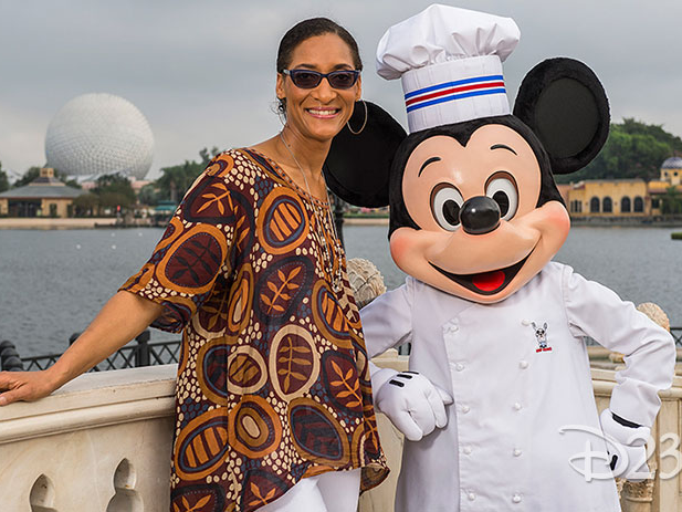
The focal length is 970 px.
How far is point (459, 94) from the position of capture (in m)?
2.97

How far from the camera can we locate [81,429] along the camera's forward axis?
2.34 metres

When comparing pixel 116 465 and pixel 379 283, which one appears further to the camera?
pixel 379 283

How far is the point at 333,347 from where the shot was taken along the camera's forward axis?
2.37 meters

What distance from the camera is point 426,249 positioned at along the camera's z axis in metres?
2.93

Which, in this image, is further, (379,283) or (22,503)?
(379,283)

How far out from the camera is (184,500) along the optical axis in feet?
7.57

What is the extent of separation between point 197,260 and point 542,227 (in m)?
1.12

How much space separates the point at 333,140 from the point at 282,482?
4.66ft

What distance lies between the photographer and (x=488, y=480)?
2806mm

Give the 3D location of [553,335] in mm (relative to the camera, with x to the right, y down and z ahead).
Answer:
(626, 235, 2855)

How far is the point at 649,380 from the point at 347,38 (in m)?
1.35

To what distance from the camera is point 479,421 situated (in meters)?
2.82

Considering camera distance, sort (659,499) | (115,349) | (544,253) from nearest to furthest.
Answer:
(115,349)
(544,253)
(659,499)

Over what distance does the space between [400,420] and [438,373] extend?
23 centimetres

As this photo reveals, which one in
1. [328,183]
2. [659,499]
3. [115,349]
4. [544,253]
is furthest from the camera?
[659,499]

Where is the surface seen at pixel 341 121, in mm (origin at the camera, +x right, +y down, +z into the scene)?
(0, -349, 2517)

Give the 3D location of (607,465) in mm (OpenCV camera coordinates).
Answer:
(791, 620, 2867)

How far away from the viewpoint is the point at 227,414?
2.30 m

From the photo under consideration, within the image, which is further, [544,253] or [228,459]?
[544,253]

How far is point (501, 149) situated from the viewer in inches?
114

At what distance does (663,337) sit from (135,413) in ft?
5.07
